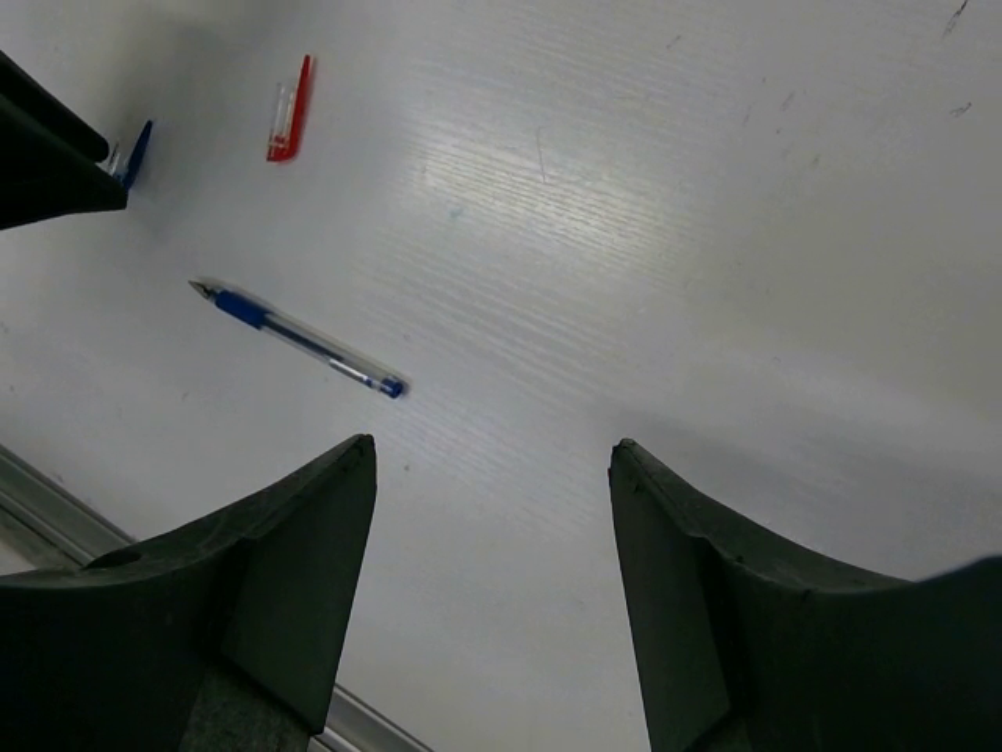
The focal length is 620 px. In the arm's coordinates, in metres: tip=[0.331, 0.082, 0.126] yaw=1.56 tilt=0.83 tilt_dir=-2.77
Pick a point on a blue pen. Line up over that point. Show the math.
Blue pen: pixel (241, 306)
Spot straight below the gripper: (604, 389)
Offset right in the image ≈ -0.184 m
Offset up in the image ≈ 0.032 m
Image right, in the arm's axes = (cos(yaw), sin(yaw)) = (cos(1.56), sin(1.56)) = (0.011, 1.000)
Image up, in the arm's axes = (-sin(yaw), cos(yaw)) = (-1.000, 0.011)
Move = offset right × image right + offset up × image up = -0.184 × (0.011, 1.000) + 0.032 × (-1.000, 0.011) = (-0.034, -0.184) m
New position = tip + move = (0.331, 0.082) + (-0.034, -0.184) = (0.297, -0.102) m
Length of the move = √((-0.034)² + (-0.184)²) = 0.187 m
Lined up to begin with (within 0.02 m)? 0.187 ≥ 0.02, so no
